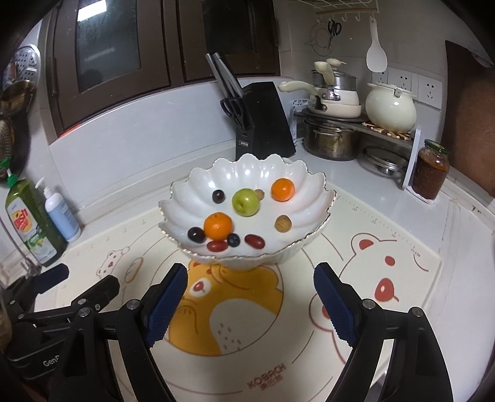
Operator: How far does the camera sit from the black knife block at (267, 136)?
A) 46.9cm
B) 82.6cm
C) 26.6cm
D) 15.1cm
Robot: A) 46.9cm
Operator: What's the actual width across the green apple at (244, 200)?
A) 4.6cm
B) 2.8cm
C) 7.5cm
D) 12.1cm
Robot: A) 4.6cm
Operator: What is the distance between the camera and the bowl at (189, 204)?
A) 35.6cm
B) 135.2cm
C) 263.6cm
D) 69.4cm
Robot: A) 35.6cm
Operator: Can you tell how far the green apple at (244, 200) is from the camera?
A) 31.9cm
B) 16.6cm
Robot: A) 31.9cm
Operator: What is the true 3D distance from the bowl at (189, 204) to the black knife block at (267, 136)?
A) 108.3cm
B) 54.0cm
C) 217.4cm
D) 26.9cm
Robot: D) 26.9cm
